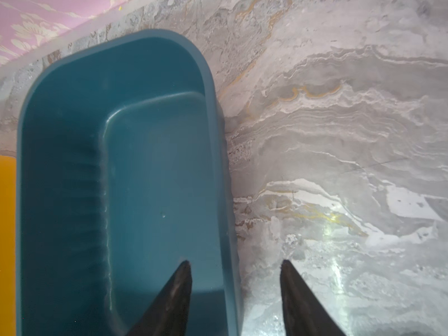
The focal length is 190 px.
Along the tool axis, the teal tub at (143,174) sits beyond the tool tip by 0.104m.
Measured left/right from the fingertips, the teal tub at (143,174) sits 0.088m left.
